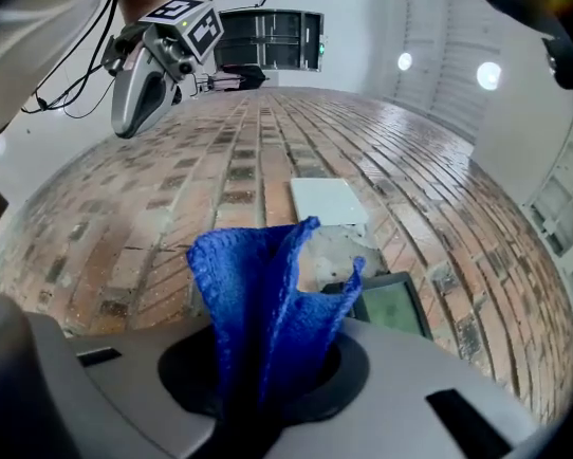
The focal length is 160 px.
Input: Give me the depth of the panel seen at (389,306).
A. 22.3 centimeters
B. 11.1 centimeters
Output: B
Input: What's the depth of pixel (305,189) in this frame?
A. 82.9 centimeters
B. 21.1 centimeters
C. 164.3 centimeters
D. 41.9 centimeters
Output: B
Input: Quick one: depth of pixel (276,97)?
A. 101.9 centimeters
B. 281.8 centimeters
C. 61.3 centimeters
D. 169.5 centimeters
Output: A
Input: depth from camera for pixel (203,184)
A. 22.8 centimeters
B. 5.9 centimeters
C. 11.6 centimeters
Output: A
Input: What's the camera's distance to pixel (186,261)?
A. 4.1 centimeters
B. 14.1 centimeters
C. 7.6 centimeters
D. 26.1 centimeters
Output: B
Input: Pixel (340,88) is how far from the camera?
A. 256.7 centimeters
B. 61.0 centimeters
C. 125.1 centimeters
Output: A
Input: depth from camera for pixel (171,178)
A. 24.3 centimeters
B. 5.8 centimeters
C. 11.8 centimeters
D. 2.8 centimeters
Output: A
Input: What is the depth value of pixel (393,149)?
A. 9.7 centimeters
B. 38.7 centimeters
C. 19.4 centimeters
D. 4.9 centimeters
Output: B
